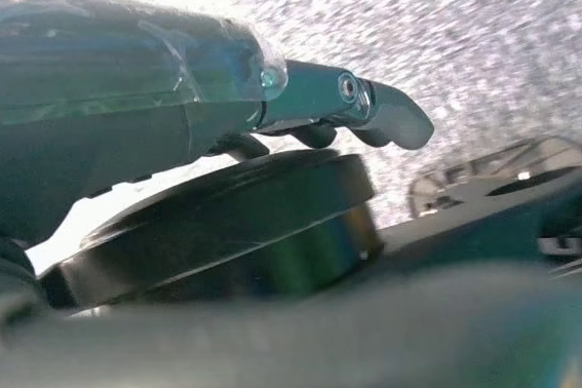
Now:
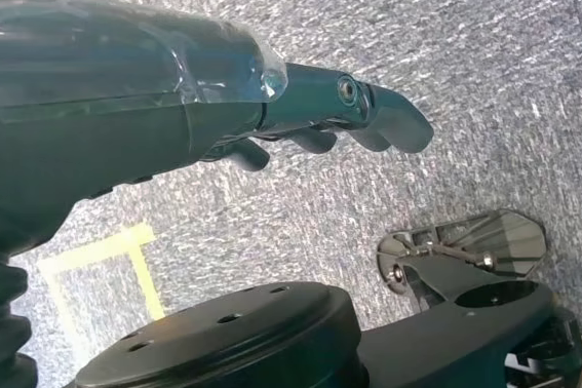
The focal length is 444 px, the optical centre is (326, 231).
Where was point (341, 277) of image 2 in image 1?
hidden
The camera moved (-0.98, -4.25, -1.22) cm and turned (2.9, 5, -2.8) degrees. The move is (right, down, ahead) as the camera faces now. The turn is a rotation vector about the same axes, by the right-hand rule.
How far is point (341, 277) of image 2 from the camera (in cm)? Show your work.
Match in image 1: hidden, so can't triangulate
Depth ≈ 63.0 cm
